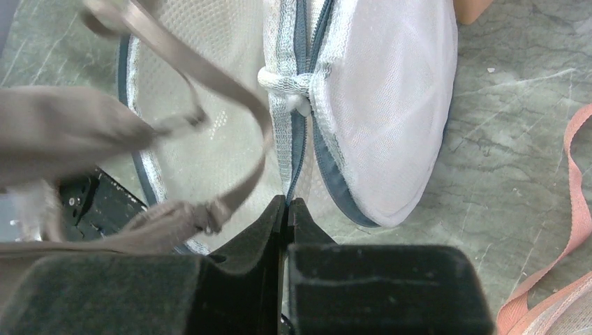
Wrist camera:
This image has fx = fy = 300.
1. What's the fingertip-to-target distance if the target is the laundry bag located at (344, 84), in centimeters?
6.3 centimeters from the fingertips.
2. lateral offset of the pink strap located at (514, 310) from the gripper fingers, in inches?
5.7 inches right or so.
